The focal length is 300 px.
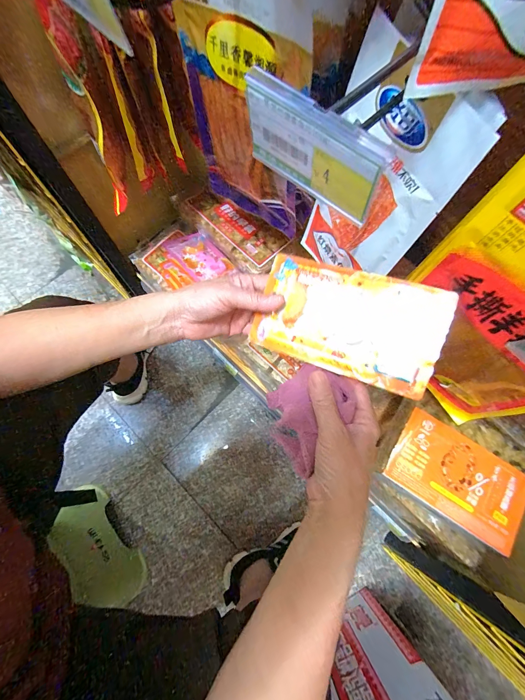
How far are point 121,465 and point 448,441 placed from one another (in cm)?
71.0

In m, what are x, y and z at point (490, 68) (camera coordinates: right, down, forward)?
(0.130, -0.160, 0.172)

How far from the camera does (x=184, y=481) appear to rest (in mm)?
734

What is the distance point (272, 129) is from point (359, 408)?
22.7cm

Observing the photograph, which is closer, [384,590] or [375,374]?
[375,374]

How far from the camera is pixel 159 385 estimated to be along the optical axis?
816 mm

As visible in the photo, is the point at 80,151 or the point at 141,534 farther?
the point at 141,534

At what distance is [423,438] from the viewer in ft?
1.471

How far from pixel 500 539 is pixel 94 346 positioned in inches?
22.33

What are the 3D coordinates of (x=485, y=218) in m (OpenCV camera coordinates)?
(0.165, -0.098, 0.224)

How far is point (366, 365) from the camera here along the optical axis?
277 mm

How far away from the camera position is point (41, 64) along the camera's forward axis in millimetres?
447

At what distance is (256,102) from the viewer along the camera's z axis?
14.9 cm

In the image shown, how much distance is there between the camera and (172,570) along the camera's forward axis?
0.682 meters

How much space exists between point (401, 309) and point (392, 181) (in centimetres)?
11.6

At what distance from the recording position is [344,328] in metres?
0.286

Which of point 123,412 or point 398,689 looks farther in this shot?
point 123,412

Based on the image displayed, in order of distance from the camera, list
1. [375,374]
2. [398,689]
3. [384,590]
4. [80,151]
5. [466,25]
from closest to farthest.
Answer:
[466,25], [375,374], [398,689], [80,151], [384,590]

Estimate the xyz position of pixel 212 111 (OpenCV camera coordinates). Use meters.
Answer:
(-0.064, -0.309, 0.391)

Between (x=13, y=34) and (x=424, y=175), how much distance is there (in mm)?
559

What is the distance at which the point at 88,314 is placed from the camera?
0.308m

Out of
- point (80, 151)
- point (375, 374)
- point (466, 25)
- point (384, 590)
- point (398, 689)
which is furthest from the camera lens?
point (384, 590)

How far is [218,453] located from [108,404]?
31.8 cm
